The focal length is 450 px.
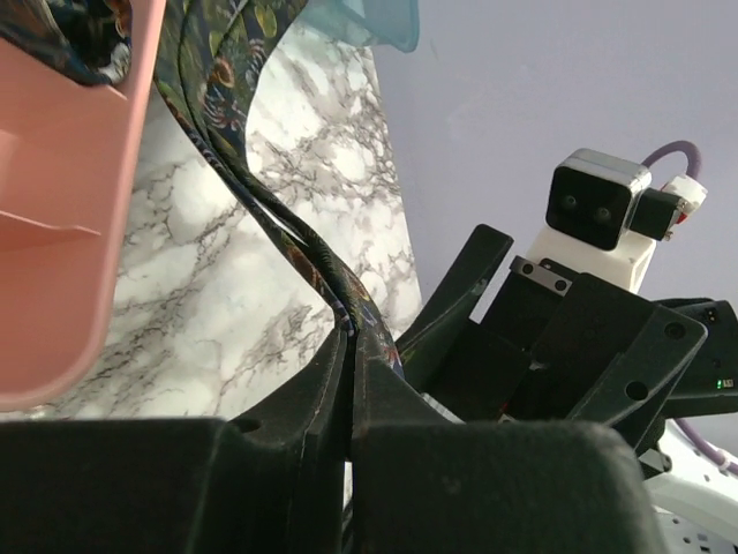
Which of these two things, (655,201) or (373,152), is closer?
(655,201)

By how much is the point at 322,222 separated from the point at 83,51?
0.30m

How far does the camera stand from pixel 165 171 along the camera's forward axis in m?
0.29

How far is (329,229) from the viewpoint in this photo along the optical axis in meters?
0.48

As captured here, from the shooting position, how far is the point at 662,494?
0.33m

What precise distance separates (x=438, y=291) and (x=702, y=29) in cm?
53.8

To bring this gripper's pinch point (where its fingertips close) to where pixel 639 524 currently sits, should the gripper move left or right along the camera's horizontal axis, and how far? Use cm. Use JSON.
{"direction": "right", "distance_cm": 2.5}

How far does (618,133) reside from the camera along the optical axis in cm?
58.5

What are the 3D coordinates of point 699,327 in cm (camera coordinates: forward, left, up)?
(19.5, -14.3, -1.9)

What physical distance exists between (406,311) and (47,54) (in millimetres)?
545

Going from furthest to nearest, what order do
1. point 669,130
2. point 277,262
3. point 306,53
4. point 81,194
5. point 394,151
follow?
point 394,151
point 669,130
point 306,53
point 277,262
point 81,194

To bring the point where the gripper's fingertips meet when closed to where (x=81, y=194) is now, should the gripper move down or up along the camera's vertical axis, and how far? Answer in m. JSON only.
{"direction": "up", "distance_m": 0.054}

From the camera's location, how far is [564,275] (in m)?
0.25

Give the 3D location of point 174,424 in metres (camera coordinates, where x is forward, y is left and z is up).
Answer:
(0.034, 0.015, -0.011)

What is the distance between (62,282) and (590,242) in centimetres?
24.9

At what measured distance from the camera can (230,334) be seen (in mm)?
336

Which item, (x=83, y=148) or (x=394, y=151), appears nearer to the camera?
(x=83, y=148)

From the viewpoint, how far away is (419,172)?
69.8 cm

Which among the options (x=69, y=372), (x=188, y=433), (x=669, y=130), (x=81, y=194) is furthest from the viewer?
(x=669, y=130)

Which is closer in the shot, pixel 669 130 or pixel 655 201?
pixel 655 201

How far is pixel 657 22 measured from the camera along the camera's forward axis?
1.741 feet

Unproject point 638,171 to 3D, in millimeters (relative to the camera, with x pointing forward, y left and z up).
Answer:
(219, -130, 54)

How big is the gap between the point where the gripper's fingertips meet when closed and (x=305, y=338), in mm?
282

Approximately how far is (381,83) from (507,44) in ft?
0.60

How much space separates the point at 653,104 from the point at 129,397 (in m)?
0.65

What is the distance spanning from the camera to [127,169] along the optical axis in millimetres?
174

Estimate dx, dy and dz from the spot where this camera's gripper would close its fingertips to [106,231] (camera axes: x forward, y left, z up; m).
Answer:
(0.018, 0.093, 0.038)
